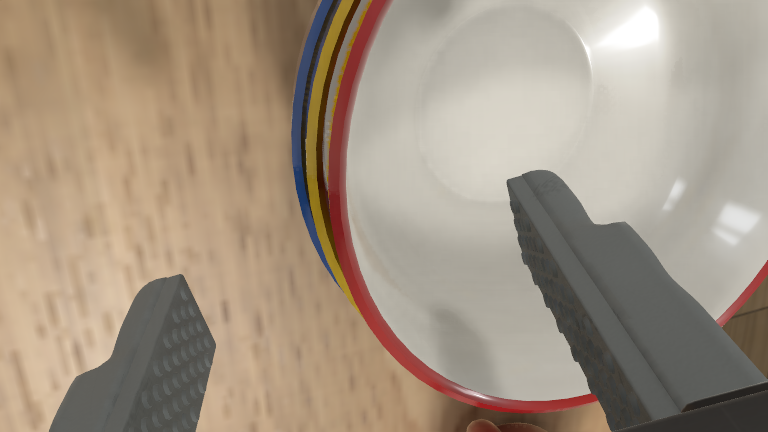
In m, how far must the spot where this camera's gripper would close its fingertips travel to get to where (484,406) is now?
0.06

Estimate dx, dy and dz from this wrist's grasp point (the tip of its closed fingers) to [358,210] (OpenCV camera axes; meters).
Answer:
(-0.001, -0.012, 0.037)

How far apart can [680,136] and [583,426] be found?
168mm

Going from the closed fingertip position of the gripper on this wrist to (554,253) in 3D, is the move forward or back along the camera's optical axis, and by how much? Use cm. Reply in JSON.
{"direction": "back", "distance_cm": 3.6}

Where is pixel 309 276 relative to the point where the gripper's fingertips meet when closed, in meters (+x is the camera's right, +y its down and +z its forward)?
(-0.021, 0.011, 0.101)

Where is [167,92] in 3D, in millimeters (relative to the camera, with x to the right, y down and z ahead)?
(-66, -38, 213)

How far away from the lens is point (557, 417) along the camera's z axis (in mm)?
328

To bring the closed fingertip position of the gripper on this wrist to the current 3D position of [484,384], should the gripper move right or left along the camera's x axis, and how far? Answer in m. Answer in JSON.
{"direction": "right", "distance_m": 0.033}

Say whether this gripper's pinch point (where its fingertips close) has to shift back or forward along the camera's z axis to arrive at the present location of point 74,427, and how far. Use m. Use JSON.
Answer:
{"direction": "back", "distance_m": 0.043}

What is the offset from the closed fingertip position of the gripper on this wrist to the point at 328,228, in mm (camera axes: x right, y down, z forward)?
(-7, -8, 14)

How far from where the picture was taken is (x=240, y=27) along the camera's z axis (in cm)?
21.5

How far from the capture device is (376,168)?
0.20 m

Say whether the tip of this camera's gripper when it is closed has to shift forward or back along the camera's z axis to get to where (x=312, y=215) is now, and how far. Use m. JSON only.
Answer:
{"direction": "forward", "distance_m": 0.026}

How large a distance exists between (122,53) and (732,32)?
0.18 m

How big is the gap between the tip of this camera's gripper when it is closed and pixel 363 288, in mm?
7

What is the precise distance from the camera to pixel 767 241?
0.676 feet

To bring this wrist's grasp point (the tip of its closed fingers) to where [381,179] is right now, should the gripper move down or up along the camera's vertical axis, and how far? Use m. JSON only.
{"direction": "up", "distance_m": 0.021}

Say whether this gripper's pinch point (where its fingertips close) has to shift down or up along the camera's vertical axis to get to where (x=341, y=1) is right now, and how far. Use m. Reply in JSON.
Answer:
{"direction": "up", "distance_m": 0.056}

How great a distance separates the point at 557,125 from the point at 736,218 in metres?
0.06

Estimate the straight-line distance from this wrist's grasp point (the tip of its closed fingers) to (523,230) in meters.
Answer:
0.04
